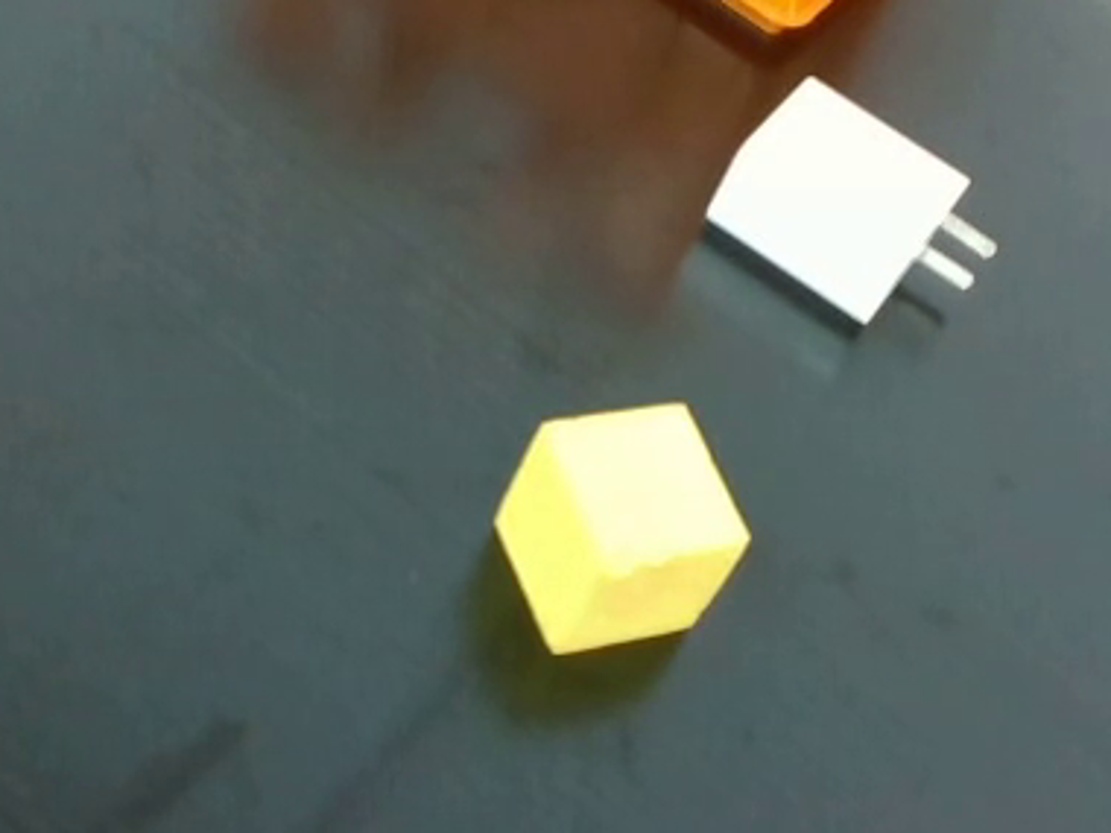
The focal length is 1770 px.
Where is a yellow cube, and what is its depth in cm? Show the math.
Location: (621, 530)
Edge pixels: (511, 572), (720, 480)
Size in pixels = √((720 − 511)² + (572 − 480)²) = 228 px
Physical size ≈ 4.9 cm
Depth = focal length × physical size / size in pixels = 1770 × 4.9 / 228 = 38.0 cm
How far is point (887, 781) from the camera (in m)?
0.384
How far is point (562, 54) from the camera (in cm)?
49.7
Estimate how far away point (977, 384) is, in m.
0.469
